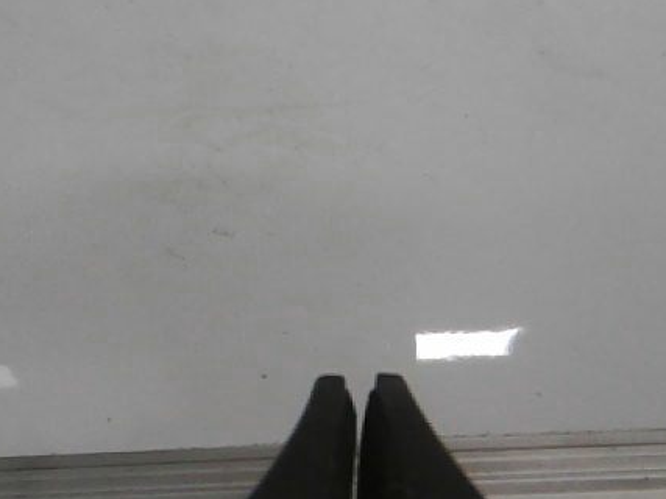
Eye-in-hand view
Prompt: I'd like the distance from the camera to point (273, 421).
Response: Roughly 18.6 cm.

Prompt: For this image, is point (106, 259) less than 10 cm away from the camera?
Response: No

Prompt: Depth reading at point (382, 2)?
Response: Depth: 18.5 cm.

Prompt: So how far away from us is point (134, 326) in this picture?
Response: 18.9 cm from the camera.

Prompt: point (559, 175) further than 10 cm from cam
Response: Yes

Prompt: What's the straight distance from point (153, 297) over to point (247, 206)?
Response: Roughly 3.1 cm.

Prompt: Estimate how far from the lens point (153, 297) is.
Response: Maybe 18.9 cm.

